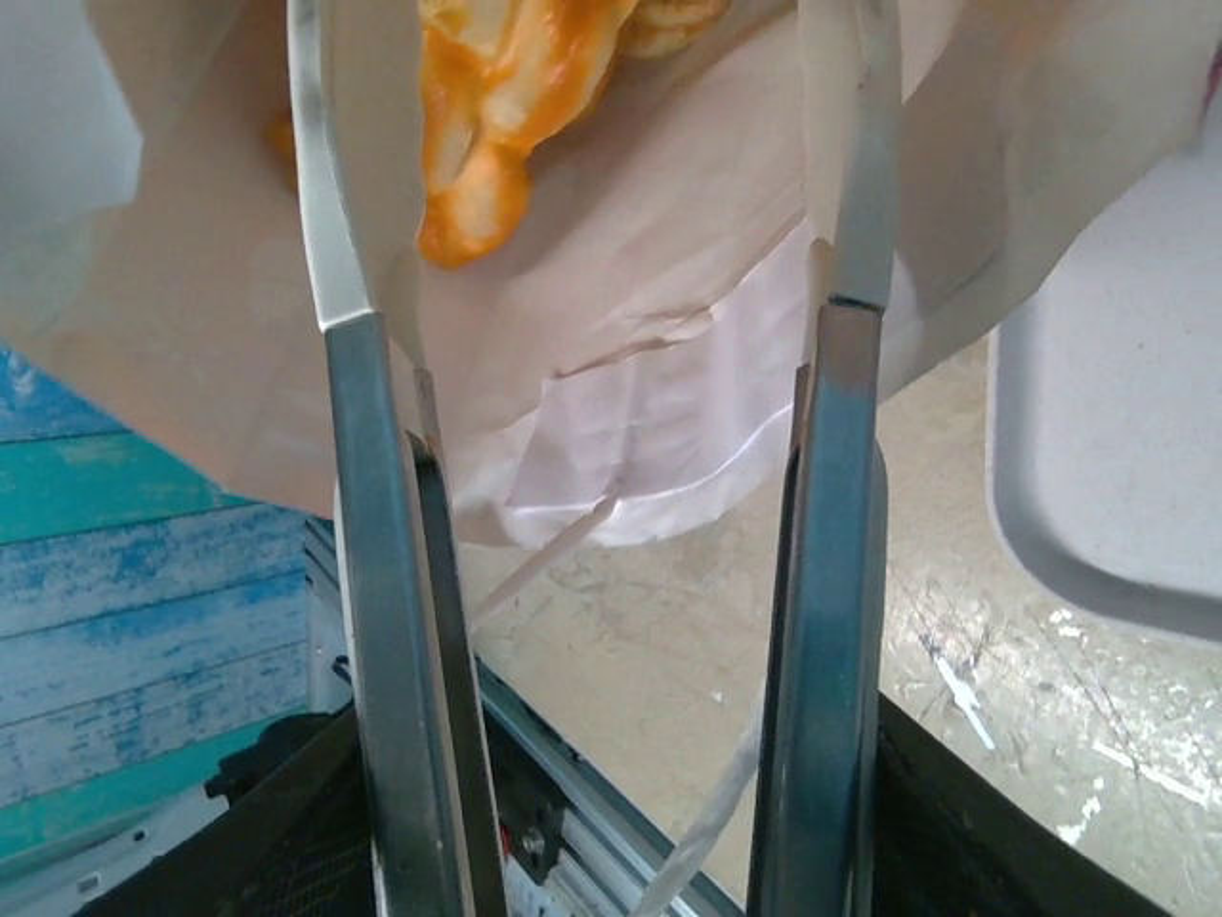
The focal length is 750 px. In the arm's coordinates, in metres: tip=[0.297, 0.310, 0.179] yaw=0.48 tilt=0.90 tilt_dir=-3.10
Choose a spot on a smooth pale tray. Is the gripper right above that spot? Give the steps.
Smooth pale tray: at (1125, 438)
Where the gripper would land: (1082, 512)
Error right in the picture ≈ 0.009 m
Error up in the picture ≈ 0.021 m
Picture right, in the arm's axes = (cos(yaw), sin(yaw)) = (cos(0.48), sin(0.48)) = (0.887, 0.462)
Picture up, in the arm's axes = (-sin(yaw), cos(yaw)) = (-0.462, 0.887)
Move = error right × picture right + error up × picture up = 0.009 × (0.887, 0.462) + 0.021 × (-0.462, 0.887) = (-0.002, 0.023) m
Goal = tip + move = (0.297, 0.310) + (-0.002, 0.023) = (0.295, 0.333) m
Distance to move = √((-0.002)² + 0.023²) = 0.023 m
Lined up (within 0.02 m)? 0.023 ≥ 0.02, so no
